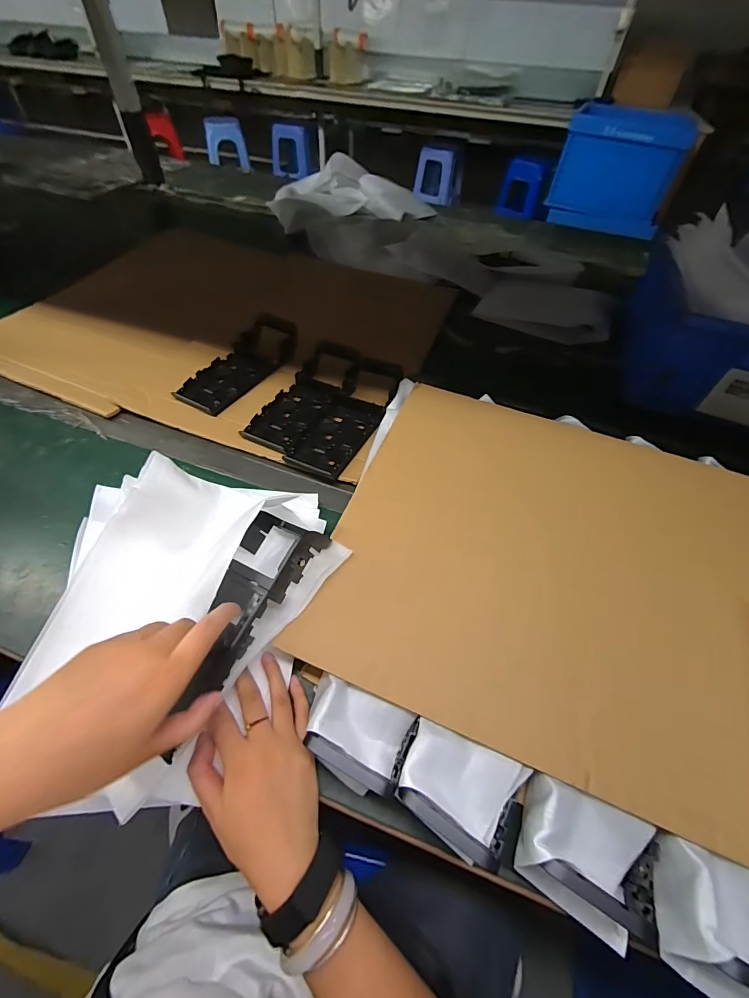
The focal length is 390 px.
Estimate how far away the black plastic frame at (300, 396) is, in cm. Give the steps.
Edge pixels: (351, 349), (265, 447)
Physical span ≈ 19.1 cm
Span in the image = √((351 − 265)² + (447 − 349)²) = 130 px
Depth = focal length × physical span ÷ span in the image = 390 × 19.1 ÷ 130 = 57.3 cm
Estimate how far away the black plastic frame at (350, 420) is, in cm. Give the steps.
Edge pixels: (391, 364), (306, 472)
Physical span ≈ 19.3 cm
Span in the image = √((391 − 306)² + (472 − 364)²) = 137 px
Depth = focal length × physical span ÷ span in the image = 390 × 19.3 ÷ 137 = 54.9 cm
